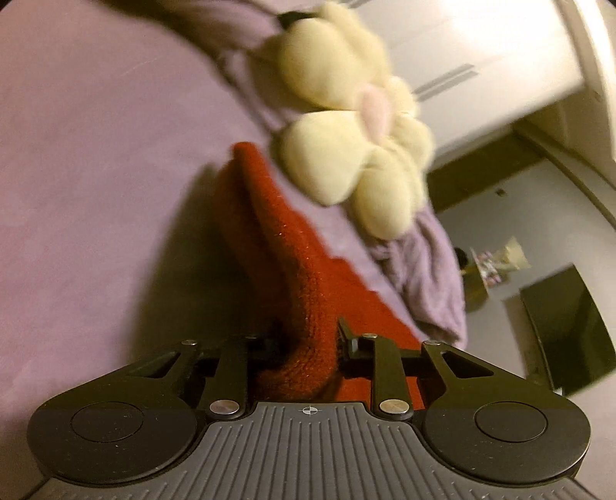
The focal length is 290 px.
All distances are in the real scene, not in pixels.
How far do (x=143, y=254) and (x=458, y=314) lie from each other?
0.690m

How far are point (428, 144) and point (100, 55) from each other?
29.52 inches

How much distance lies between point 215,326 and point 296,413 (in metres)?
0.175

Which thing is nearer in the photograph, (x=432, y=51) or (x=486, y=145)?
(x=432, y=51)

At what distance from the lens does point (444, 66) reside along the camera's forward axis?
58.12 inches

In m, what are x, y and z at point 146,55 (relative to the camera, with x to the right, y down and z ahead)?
(-0.209, -0.257, 0.262)

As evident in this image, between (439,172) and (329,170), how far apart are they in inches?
137.65

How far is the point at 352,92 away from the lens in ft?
1.521

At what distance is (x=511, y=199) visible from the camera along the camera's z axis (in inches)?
93.41

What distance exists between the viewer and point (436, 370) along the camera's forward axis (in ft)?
0.245

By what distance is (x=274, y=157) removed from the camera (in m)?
0.428

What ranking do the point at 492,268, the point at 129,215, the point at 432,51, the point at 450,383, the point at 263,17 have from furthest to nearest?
the point at 492,268 > the point at 432,51 > the point at 263,17 > the point at 129,215 > the point at 450,383

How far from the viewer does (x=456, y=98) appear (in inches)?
63.21

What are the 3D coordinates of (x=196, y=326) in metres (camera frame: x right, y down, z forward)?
(-0.085, 0.055, 0.205)

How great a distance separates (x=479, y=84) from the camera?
4.901 feet

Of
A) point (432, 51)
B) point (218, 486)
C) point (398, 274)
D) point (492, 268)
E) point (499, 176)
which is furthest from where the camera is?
point (499, 176)

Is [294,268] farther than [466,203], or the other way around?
[466,203]

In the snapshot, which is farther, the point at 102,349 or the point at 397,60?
the point at 397,60

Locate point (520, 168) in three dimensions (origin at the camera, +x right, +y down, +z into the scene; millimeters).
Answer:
(2378, -972, 2498)

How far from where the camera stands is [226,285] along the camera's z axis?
24.8 centimetres

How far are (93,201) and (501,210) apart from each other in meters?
3.090

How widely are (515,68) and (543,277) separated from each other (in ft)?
5.160

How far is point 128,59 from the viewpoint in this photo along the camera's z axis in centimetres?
23.4
